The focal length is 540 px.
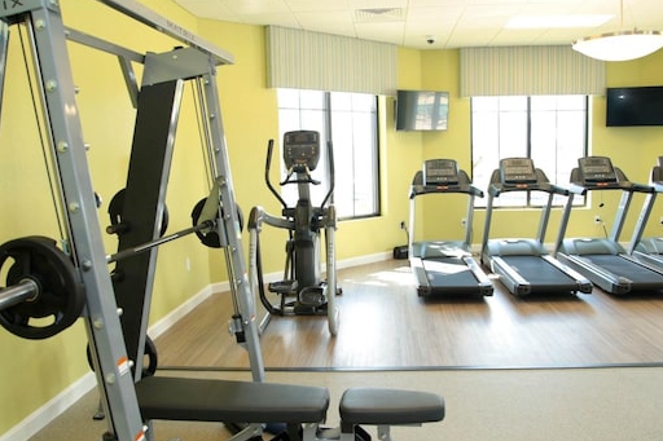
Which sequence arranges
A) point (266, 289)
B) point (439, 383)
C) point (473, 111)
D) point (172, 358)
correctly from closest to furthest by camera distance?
1. point (439, 383)
2. point (172, 358)
3. point (266, 289)
4. point (473, 111)

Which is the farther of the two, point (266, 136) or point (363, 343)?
point (266, 136)

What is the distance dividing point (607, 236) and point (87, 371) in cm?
704

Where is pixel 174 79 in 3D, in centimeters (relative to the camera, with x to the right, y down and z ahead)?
(-69, -62, 241)

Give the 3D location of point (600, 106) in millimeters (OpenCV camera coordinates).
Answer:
(3827, -1622, 7695)

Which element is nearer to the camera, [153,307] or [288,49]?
[153,307]

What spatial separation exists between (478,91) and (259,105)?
3.26 metres

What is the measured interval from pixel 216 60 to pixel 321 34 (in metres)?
4.40

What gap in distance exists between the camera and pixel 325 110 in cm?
711

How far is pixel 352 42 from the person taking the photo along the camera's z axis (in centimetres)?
687

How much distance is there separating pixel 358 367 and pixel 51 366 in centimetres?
185

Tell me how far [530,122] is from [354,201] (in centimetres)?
292

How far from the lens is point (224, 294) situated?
5887 millimetres

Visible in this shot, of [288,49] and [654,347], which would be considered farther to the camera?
[288,49]

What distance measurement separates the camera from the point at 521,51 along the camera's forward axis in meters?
7.57

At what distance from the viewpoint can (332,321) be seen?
4338 mm

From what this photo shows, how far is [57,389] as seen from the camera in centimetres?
315

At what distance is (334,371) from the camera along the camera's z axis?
3.60 metres

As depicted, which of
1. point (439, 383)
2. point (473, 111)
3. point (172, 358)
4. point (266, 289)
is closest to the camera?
point (439, 383)

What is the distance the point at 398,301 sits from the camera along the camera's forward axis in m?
5.33

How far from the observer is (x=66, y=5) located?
3.38 m

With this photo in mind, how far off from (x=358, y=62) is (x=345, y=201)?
1826mm

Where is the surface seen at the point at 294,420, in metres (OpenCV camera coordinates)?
(-0.14, 0.78, 2.11)
